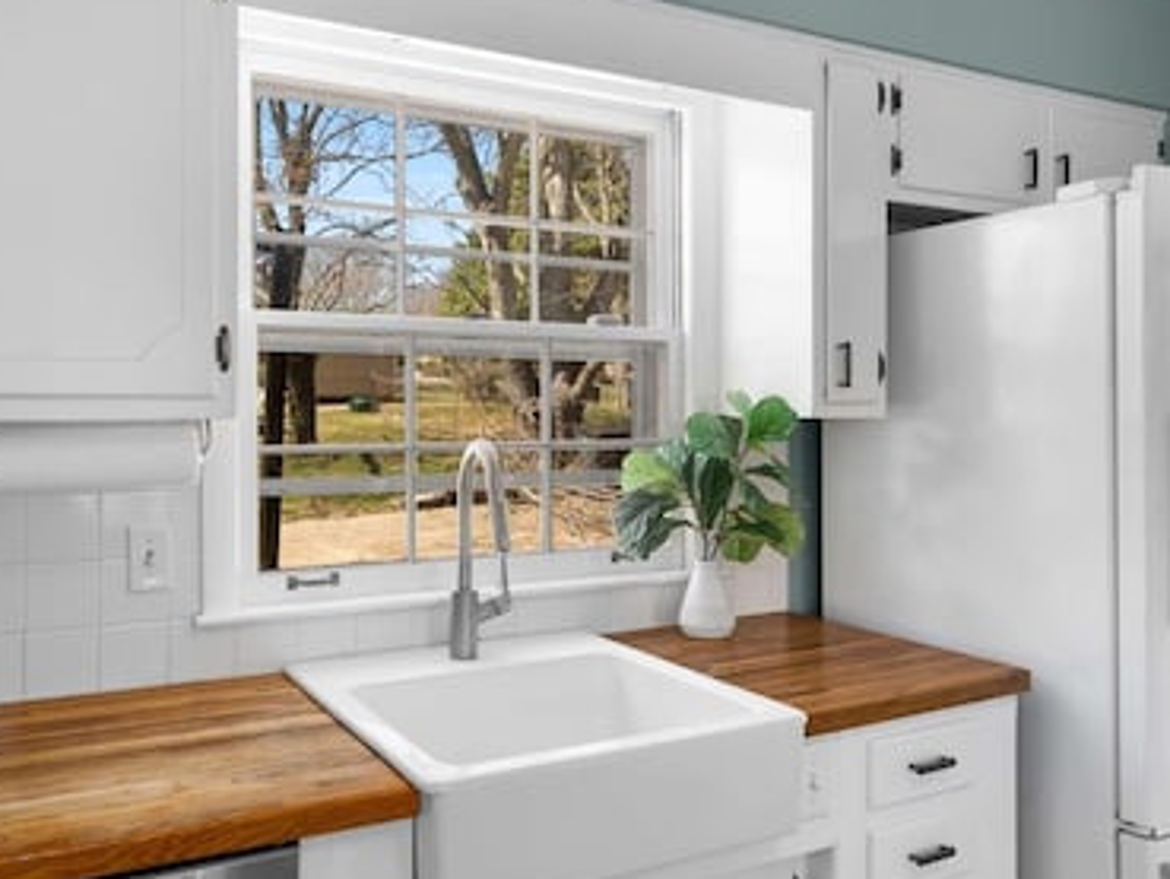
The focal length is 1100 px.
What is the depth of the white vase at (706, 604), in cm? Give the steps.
Opposite edges: (706, 559), (706, 640)
Real size ≈ 17.6 cm
Size in pixels = 640 - 559 = 81 px
Depth = focal length × real size / size in pixels = 1100 × 17.6 / 81 = 239.0 cm
